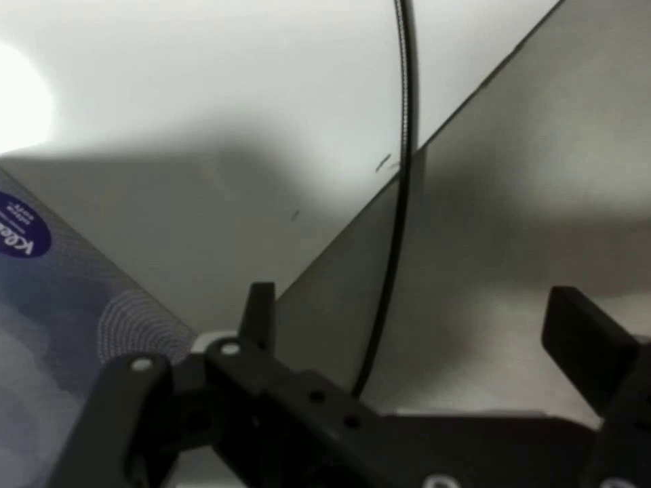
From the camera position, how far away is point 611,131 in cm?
17.3

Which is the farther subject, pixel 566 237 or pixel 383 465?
pixel 566 237

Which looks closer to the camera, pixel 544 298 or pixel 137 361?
pixel 137 361

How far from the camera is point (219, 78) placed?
0.172 metres

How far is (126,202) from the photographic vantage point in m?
0.190

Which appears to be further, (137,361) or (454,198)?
(454,198)

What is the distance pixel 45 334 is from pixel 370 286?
114 mm

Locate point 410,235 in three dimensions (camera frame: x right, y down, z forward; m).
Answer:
(0.033, -0.003, 0.191)

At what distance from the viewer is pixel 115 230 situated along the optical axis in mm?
195

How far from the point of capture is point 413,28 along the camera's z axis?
164 millimetres

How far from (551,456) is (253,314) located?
0.076 meters

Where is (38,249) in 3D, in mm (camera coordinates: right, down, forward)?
(-100, 2, 173)

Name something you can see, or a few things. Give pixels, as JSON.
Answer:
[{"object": "cord", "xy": [405, 136]}]

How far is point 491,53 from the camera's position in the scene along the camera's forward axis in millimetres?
166

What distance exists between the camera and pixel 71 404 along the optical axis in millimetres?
142

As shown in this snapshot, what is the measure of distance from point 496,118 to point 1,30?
0.172 meters

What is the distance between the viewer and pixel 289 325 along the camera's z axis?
20.8cm

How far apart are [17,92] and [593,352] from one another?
203 mm
